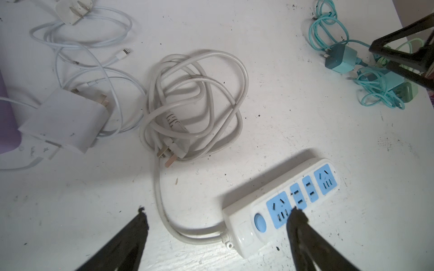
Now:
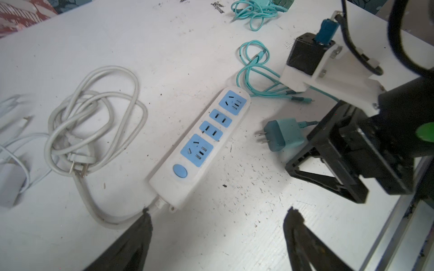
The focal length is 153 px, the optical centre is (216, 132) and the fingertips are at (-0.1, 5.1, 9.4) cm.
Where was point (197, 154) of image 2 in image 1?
[279, 214]
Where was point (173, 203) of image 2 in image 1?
[244, 252]
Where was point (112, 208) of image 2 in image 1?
[174, 210]
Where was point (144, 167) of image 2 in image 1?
[218, 185]
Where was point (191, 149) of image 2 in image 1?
[276, 205]
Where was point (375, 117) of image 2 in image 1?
out of view
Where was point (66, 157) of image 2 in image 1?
[160, 137]
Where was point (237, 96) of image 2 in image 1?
[330, 175]
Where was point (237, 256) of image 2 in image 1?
out of view
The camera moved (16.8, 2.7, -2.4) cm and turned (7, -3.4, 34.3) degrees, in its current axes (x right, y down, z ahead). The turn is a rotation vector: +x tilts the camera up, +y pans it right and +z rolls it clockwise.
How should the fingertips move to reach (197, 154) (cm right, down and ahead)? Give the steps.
Match in image 1: (279, 214)
Lens distortion: small
With the camera's turn undone = (279, 214) rotated by (-7, 3.4, -34.3) degrees = (338, 183)
Parallax in x = 338 - 197 = 141 px
Pixels from centre = 338 - 216 = 122 px
Depth = (focal length · move right - pixels from centre · move ahead) / parallax = (153 · 16.8 - 122 · (-2.4)) / 141 = (2570.4 - (-292.8)) / 141 = 2863.2 / 141 = 20.3 cm
Right of the camera = (x - centre x) · depth / focal length = (197 - 216) · 20.3 / 153 = -2.5 cm
Down from the camera = (y - centre y) · depth / focal length = (154 - 132) · 20.3 / 153 = 2.9 cm
From the fingertips = (right, down, depth) - fingertips = (-2.5, 2.9, 20.3) - (-0.1, 5.1, 9.4) = (-2.4, -2.2, 10.9) cm
Is that point where the fingertips would close? no
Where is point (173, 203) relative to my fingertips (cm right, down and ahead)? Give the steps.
Match in image 1: (244, 252)
Lens distortion: small
With the camera's turn undone = (244, 252) rotated by (-7, 3.4, -34.3) degrees = (334, 242)
Parallax in x = 334 - 173 = 161 px
Pixels from centre = 334 - 216 = 118 px
Depth = (focal length · move right - pixels from centre · move ahead) / parallax = (153 · 16.8 - 118 · (-2.4)) / 161 = (2570.4 - (-283.2)) / 161 = 2853.6 / 161 = 17.7 cm
Right of the camera ≈ -5.0 cm
Down from the camera ≈ 7.7 cm
From the fingertips = (right, down, depth) - fingertips = (-5.0, 7.7, 17.7) - (-0.1, 5.1, 9.4) = (-4.9, 2.6, 8.3) cm
Is that point where the fingertips would close? no
